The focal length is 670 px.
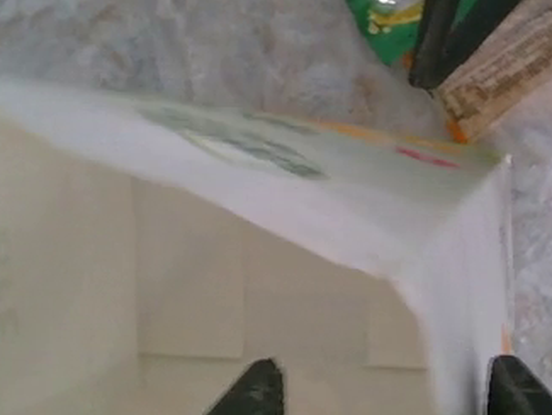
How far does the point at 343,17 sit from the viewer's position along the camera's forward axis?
350 millimetres

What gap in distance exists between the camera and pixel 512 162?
0.324 meters

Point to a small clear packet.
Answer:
(525, 62)

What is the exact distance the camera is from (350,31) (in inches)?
13.75

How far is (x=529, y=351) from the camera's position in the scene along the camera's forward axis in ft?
1.057

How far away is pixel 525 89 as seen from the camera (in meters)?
0.295

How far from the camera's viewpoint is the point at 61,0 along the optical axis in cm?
40.2

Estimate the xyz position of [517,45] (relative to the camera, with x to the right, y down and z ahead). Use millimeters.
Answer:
(113, -76, 297)

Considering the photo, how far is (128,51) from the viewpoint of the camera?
1.277 ft

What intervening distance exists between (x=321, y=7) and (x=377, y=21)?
40mm

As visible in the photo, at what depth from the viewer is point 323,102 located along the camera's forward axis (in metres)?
0.354

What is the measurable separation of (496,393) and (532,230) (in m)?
0.258

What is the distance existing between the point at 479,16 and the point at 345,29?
154mm

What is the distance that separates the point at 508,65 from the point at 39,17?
10.74 inches

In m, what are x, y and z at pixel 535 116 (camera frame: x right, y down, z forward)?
(0.131, -0.046, 0.320)
